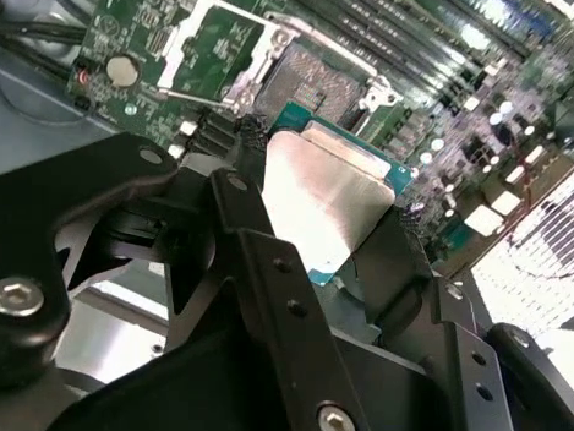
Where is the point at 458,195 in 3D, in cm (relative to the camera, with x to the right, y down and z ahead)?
(12.8, -1.5, 36.3)

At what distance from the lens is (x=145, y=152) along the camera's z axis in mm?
107

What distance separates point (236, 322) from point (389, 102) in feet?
0.890

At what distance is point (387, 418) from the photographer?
0.245 ft

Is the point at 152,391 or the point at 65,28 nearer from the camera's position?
the point at 152,391

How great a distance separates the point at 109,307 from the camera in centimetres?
23.2

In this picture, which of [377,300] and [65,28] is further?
[65,28]

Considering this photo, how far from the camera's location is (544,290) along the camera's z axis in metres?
0.425

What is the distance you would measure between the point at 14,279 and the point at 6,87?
297 mm

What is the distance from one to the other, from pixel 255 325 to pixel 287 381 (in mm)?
13

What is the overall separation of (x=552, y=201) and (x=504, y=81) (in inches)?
4.83

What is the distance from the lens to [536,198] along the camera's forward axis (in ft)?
1.071

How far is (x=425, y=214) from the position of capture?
374 millimetres

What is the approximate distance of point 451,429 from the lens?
0.243 feet

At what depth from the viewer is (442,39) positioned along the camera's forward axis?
0.994 ft

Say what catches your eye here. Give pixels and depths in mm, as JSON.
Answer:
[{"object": "cpu", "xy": [323, 200], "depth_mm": 148}]

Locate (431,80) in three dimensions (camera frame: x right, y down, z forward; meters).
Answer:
(0.094, -0.088, 0.317)

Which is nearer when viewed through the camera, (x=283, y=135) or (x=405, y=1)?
(x=283, y=135)
